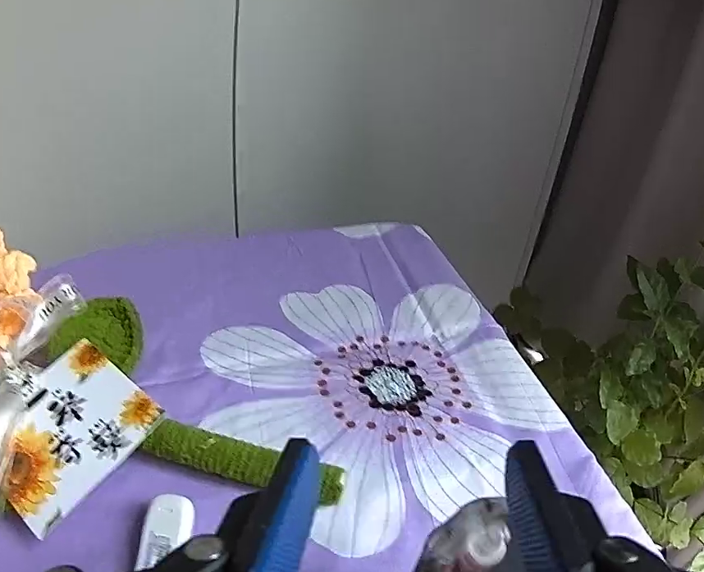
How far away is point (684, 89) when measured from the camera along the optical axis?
1.894ft

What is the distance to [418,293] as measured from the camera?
0.43 meters

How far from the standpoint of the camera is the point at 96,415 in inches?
10.33

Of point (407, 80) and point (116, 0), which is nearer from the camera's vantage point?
point (116, 0)

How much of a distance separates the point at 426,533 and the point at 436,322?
0.598 feet

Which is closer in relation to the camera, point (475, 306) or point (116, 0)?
point (475, 306)

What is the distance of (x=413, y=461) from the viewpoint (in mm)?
291

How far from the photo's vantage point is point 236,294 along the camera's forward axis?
41.0cm

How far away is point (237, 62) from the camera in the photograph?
56.2cm

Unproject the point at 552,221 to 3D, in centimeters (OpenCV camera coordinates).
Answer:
(38.2, -12.8, 91.2)

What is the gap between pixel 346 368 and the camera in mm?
349

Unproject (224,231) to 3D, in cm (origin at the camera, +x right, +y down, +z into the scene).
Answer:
(-18.1, -7.8, 69.7)

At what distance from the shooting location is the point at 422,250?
48.1 centimetres

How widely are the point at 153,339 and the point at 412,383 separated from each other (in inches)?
7.69

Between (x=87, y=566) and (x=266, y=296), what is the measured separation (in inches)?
9.93

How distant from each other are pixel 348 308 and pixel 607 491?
0.24 m

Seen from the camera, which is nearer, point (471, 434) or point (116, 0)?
point (471, 434)

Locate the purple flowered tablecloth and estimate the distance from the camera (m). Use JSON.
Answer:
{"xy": [269, 299], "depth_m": 0.407}
